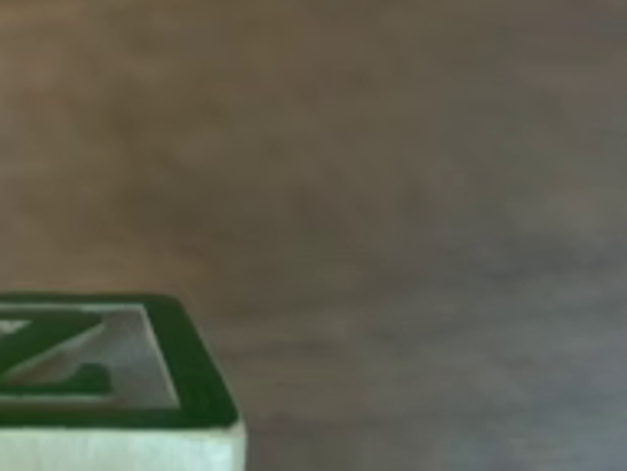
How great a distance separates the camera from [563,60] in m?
0.139

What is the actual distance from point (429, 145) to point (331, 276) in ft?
0.065

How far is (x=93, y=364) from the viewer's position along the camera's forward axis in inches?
3.28

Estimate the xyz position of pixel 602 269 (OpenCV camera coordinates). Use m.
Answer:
(0.034, 0.004, 0.144)

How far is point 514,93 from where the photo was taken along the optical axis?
5.44 inches

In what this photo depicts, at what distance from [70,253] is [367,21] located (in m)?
0.046

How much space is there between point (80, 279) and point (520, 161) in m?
0.055

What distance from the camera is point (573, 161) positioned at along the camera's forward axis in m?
0.141

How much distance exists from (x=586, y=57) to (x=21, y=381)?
0.087m

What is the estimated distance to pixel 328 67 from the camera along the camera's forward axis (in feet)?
0.437

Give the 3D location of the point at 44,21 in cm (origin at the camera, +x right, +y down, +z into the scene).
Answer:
(-3.2, -2.6, 12.5)

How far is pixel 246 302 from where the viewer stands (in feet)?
0.445

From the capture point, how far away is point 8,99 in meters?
0.126

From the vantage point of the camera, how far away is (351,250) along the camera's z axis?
0.137 metres

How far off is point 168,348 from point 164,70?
51 mm

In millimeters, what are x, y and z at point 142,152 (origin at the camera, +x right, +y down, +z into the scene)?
(-21, -10, 130)

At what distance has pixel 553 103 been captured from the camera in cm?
13.9

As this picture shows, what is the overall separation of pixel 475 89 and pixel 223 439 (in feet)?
0.244
